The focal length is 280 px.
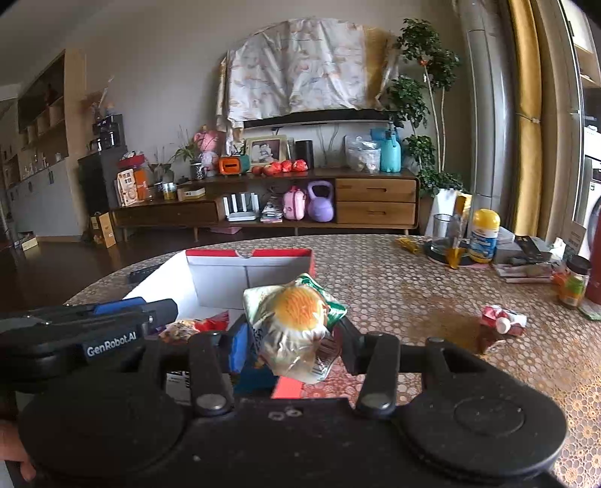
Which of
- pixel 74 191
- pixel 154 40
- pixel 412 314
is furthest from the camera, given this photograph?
pixel 74 191

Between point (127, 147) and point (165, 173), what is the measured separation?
1.823 feet

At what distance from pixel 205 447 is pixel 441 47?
73.04 inches

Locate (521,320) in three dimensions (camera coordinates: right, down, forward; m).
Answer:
(0.293, 0.084, 0.269)

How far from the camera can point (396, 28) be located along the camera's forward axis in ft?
4.190

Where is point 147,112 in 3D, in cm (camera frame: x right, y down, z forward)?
(-131.0, -127.1, 198.8)

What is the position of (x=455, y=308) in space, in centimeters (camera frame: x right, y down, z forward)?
(25.3, 8.2, 38.8)

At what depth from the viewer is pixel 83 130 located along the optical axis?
2.090 metres

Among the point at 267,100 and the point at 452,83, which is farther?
the point at 267,100

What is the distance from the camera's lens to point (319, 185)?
1.708m

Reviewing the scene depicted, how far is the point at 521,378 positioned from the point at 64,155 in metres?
3.529

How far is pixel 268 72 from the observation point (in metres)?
1.616

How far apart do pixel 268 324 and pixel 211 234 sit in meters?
2.094

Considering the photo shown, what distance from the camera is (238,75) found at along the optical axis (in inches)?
64.69

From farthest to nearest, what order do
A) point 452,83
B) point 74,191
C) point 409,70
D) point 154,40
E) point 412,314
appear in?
1. point 74,191
2. point 154,40
3. point 409,70
4. point 452,83
5. point 412,314

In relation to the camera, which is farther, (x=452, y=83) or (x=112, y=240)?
(x=112, y=240)

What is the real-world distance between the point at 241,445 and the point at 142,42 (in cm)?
292.5

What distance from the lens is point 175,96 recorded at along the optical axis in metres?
1.882

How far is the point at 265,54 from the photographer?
1.562m

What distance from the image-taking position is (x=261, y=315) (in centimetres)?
12.7

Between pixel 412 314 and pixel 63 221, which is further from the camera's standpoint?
pixel 63 221

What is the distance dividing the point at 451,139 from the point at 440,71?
448 mm

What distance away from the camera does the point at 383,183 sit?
153.6 cm
